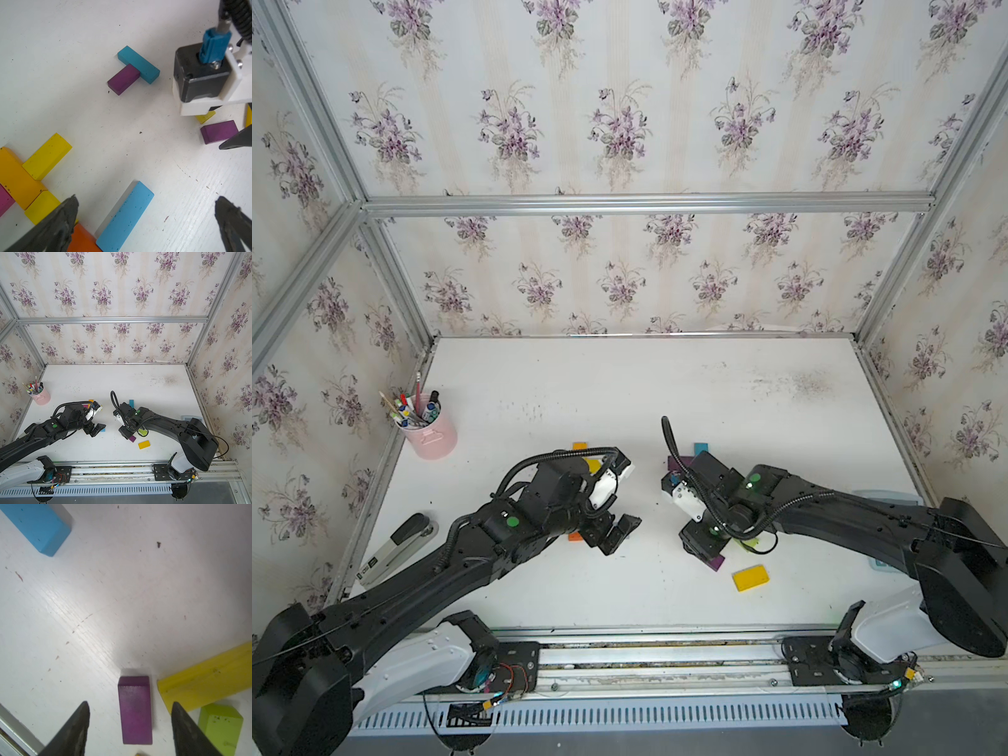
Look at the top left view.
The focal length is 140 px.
gap fingertips the long orange-yellow block located at (12,176):
8.2 inches.
the light blue block located at (125,215) z distance from camera:
7.4 inches.
gripper translation to the purple block located at (124,78):
Left: 1.6 inches, then up: 1.5 inches, then forward: 8.3 inches.
the teal block located at (138,64) horizontal side vs hand:
Left.
the light blue block located at (125,215) left/right of gripper:
Left.
remaining stroke from fingertips to the teal block located at (138,64):
9.3 inches.
